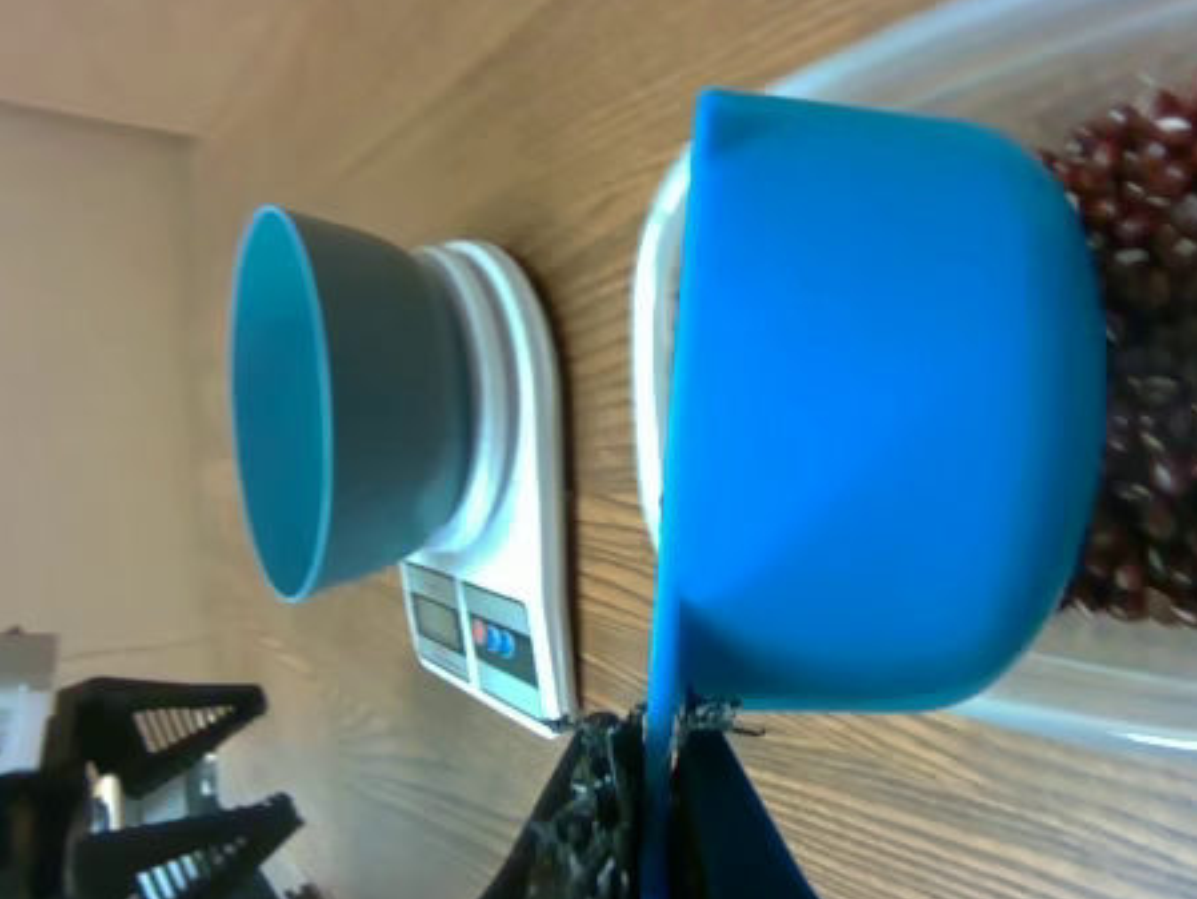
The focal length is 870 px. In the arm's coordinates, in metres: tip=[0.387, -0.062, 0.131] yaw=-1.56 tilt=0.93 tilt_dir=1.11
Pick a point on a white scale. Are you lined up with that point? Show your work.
White scale: at (486, 572)
Going straight down, the gripper lands at: (1093, 618)
Gap right in the picture: about -0.282 m
Gap up in the picture: about -0.040 m, ignoring height (the point only appears above the landing spot because of the viewpoint)
Picture right, in the arm's axes = (cos(yaw), sin(yaw)) = (cos(-1.56), sin(-1.56)) = (0.011, -1.000)
Picture up, in the arm's axes = (-sin(yaw), cos(yaw)) = (1.000, 0.011)
Move = gap right * picture right + gap up * picture up = -0.282 * (0.011, -1.000) + (-0.040) * (1.000, 0.011) = (-0.043, 0.282) m
Target = tip + move = (0.387, -0.062) + (-0.043, 0.282) = (0.344, 0.220) m
Length of the move = sqrt((-0.043)^2 + 0.282^2) = 0.285 m
Lined up (within 0.02 m)? 0.285 >= 0.02, so no
